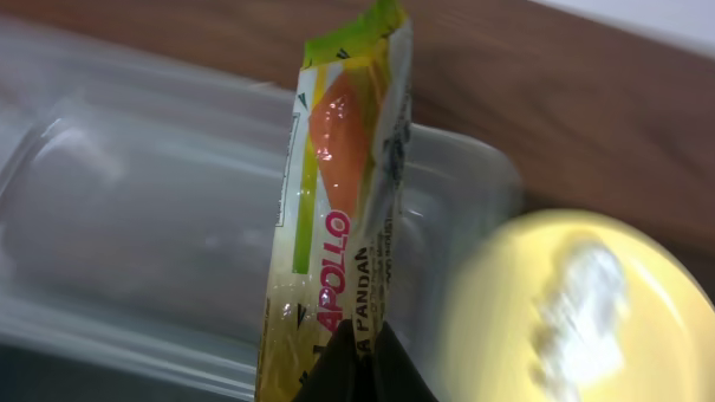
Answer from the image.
- is the camera less than 11 centimetres away from the surface at (226, 318)
Write 1 for yes and 0 for no.
- 0
- Could you estimate how far the surface at (600, 266) is from the camera?
- Approx. 26.2 centimetres
- If I'm looking through this camera, how far away is the surface at (566, 23)?
- Approx. 34.1 centimetres
- Estimate the camera's range to the surface at (621, 390).
- Approx. 24.5 centimetres
